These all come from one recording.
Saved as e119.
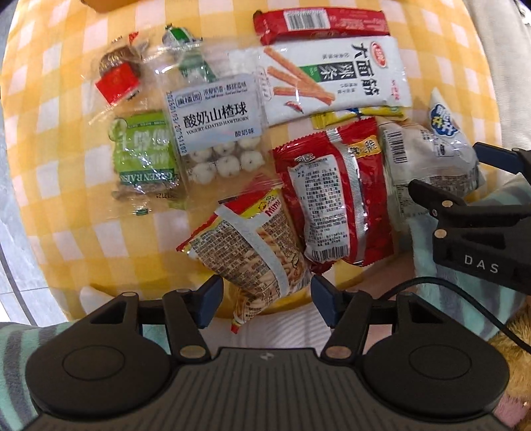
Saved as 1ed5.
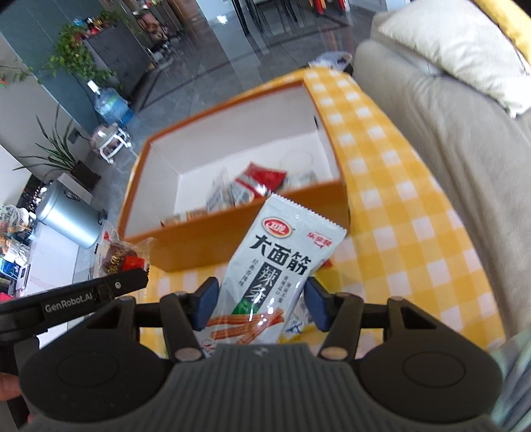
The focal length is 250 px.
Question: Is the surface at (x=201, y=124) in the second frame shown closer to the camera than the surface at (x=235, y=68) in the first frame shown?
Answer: no

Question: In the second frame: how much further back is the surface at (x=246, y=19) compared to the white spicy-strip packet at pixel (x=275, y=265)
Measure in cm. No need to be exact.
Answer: 217

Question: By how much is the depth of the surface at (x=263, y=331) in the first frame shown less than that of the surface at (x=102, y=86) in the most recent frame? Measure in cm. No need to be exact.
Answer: 165

